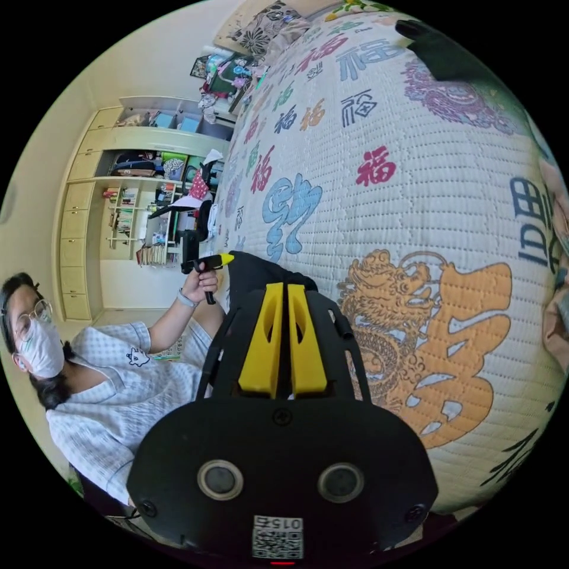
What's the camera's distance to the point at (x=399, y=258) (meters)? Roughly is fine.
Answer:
0.13 meters from the camera.
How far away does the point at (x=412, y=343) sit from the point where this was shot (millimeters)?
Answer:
Somewhere near 113 millimeters.
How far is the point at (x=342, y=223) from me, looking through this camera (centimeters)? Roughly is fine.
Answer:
Estimated at 18 centimeters.
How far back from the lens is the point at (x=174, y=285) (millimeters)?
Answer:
Its depth is about 2821 millimeters.
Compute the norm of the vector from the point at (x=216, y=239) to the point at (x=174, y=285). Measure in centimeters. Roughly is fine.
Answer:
roughly 274 centimeters
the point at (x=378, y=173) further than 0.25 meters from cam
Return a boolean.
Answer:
false
